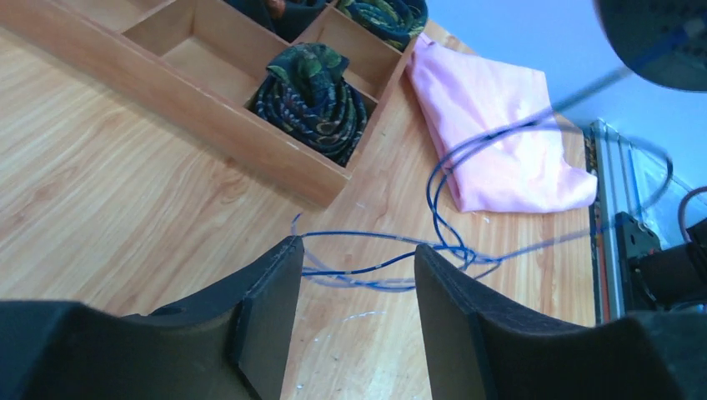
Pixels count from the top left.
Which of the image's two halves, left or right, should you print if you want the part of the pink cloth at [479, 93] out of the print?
Left.
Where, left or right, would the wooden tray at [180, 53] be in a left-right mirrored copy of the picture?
Right.
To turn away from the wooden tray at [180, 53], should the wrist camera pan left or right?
Right.
